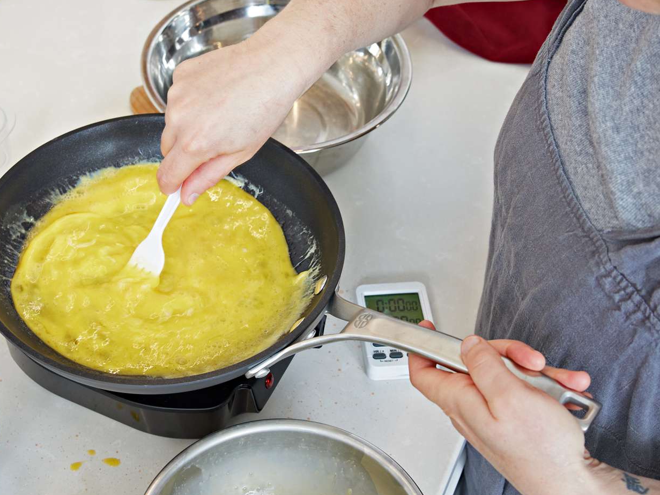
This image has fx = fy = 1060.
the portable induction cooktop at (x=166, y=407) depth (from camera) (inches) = 31
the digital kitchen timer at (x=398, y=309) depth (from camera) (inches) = 36
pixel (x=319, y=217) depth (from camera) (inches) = 34
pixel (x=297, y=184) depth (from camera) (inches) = 35
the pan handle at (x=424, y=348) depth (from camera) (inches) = 28
